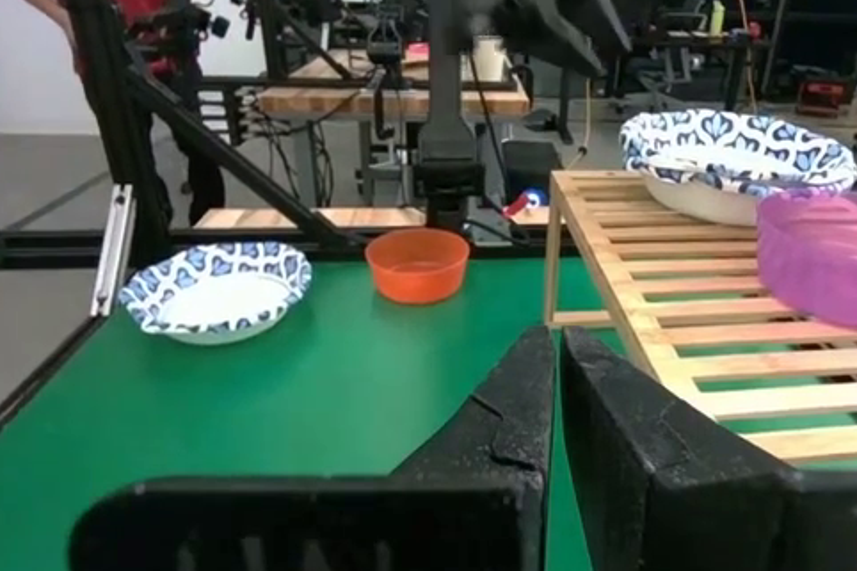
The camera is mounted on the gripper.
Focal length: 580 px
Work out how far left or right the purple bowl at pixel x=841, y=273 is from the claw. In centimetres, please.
16cm to the right
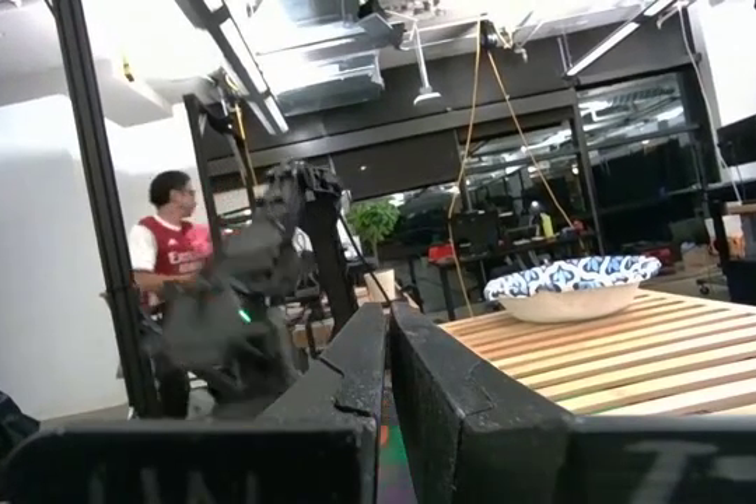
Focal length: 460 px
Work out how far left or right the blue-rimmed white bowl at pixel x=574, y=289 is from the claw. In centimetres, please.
20cm to the right
